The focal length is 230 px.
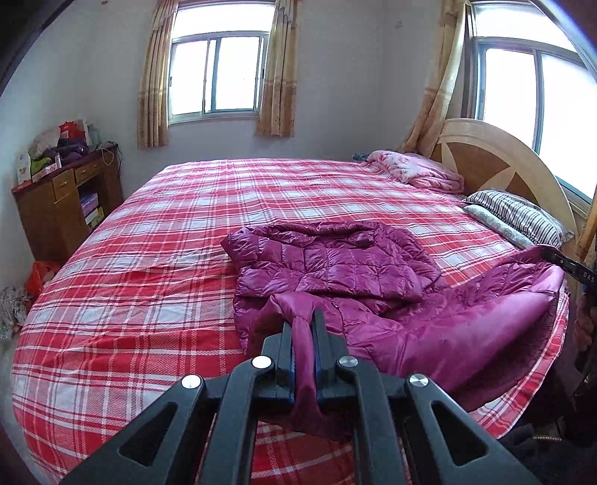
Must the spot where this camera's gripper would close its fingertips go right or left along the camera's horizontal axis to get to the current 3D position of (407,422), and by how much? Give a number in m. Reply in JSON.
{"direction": "right", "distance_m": 0.034}

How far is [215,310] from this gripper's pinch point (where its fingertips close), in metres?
0.247

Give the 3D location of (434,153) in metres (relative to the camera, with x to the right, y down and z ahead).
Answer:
(1.024, -0.798, 1.420)

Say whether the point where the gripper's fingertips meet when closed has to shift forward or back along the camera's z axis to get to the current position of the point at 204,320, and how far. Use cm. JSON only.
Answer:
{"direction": "forward", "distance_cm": 18.3}

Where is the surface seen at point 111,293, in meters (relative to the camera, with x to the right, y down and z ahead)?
(-0.349, 0.066, 0.315)

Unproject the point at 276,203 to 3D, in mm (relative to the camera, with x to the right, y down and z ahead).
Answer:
(-78, -172, 724)

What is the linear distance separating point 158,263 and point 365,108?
2493 mm

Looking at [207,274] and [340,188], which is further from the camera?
[340,188]

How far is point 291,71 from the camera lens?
5.379ft

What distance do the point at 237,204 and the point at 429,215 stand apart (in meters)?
0.708

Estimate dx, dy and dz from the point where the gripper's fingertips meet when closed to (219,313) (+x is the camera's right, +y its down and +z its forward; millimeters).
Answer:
(-123, 51, 199)

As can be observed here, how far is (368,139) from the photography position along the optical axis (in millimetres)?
2237

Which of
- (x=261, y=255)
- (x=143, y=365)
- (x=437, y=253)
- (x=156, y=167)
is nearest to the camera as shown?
(x=143, y=365)

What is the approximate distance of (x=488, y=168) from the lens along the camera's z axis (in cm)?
98.9

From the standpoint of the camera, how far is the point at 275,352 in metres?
0.084

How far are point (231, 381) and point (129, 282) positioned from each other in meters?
0.418

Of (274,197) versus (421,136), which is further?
(421,136)

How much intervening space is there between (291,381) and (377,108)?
2.733 meters

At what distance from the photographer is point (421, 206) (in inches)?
34.04

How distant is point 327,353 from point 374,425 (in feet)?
0.125

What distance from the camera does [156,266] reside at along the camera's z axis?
0.399 meters

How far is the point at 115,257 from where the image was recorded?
40.6cm

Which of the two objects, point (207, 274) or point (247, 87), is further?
point (247, 87)

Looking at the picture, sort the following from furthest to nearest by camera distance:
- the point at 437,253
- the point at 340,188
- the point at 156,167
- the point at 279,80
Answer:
the point at 156,167
the point at 279,80
the point at 340,188
the point at 437,253

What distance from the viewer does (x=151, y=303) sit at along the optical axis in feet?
1.054

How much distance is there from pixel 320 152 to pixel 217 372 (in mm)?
2370

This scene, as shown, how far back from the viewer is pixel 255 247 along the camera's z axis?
0.411 m
